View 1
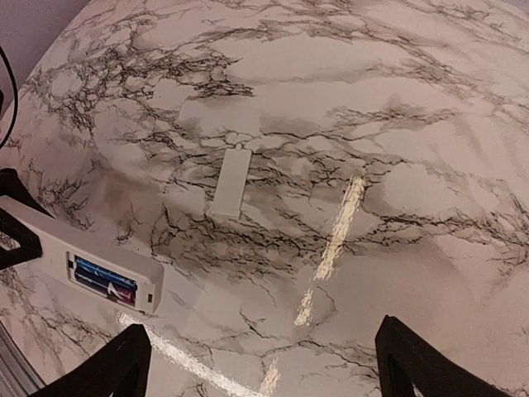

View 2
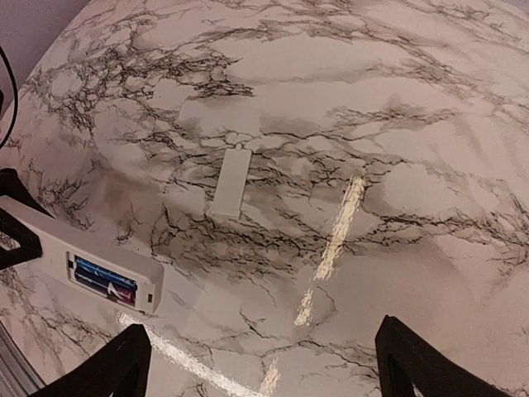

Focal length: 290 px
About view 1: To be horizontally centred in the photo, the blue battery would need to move right.
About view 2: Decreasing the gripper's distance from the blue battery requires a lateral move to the left.
